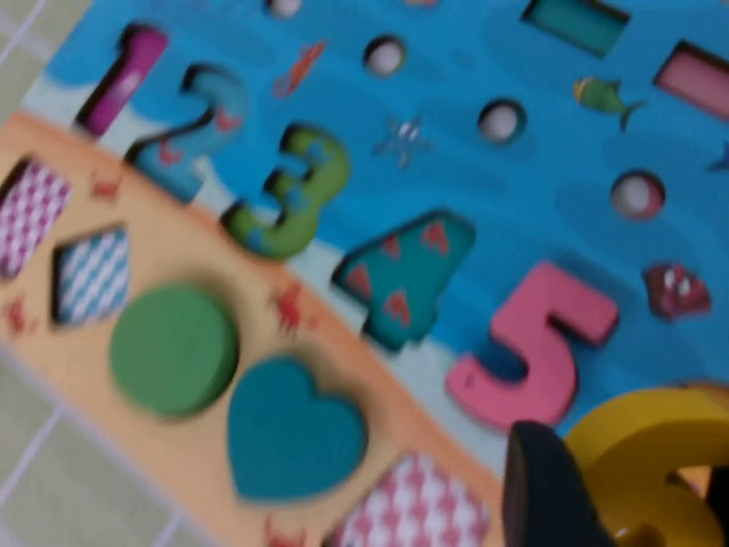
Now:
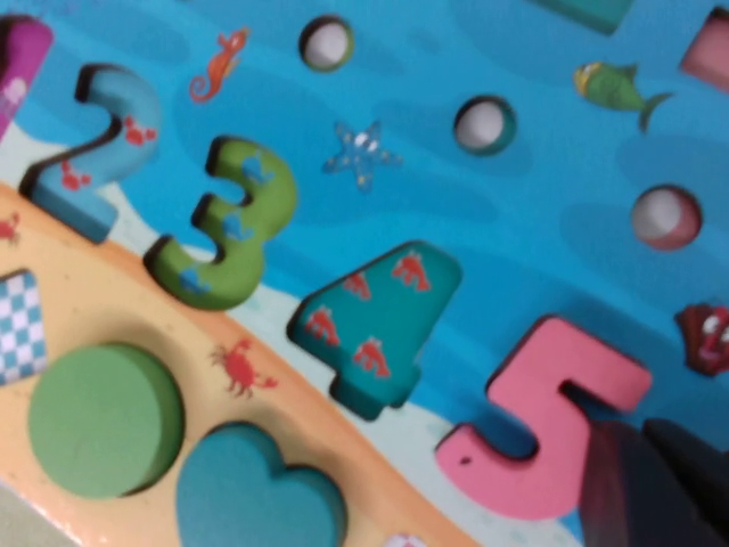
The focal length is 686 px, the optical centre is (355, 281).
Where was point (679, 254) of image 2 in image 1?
[649, 224]
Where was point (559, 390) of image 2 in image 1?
[546, 320]
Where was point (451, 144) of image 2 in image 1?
[475, 134]
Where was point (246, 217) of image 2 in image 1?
[306, 187]
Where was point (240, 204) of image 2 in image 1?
[303, 176]
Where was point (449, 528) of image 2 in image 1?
[453, 442]
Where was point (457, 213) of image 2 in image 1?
[474, 189]
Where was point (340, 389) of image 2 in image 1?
[370, 329]
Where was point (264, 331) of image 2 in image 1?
[312, 280]
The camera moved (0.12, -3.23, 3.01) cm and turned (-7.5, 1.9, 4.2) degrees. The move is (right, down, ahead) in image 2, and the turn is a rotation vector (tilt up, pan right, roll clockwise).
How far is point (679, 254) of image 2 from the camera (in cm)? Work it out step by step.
Match in image 1: (649, 224)
Lens distortion: small
Corrected for the turn = (649, 224) rotated by (7.5, -1.9, -4.2) degrees = (620, 113)
Parallax in y = 113 - 254 = -141 px
Pixels from centre = 113 - 281 = -168 px
Depth = (focal length × move down - pixels from centre × move ahead) / parallax = (686 × (-3.23) - (-168) × 3.01) / (-141) = (-2215.78 - (-505.68)) / (-141) = -1710.1 / (-141) = 12.1 cm
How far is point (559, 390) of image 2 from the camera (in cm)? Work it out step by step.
Match in image 1: (546, 320)
Lens distortion: small
Corrected for the turn = (546, 320) rotated by (7.5, -1.9, -4.2) degrees = (521, 217)
Parallax in y = 217 - 390 = -173 px
Pixels from centre = 217 - 281 = -64 px
Depth = (focal length × move down - pixels from centre × move ahead) / parallax = (686 × (-3.23) - (-64) × 3.01) / (-173) = (-2215.78 - (-192.64)) / (-173) = -2023.14 / (-173) = 11.7 cm
